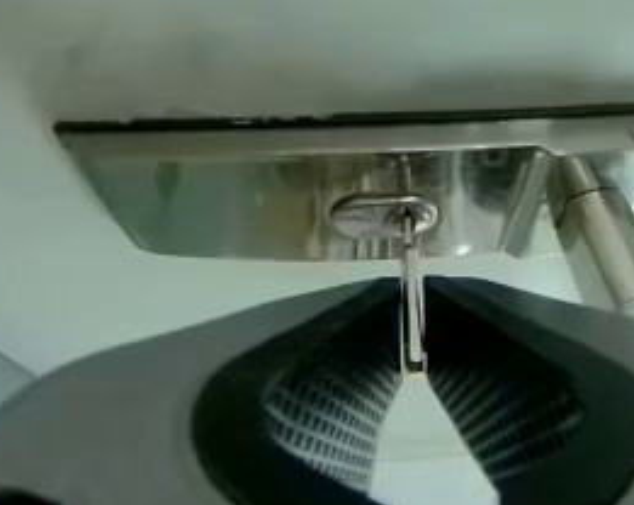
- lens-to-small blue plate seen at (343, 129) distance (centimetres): Not in the image.
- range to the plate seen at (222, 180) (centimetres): 11
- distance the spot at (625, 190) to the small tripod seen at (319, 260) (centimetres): Not in frame.
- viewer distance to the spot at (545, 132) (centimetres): 9
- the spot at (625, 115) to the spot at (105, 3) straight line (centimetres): 15
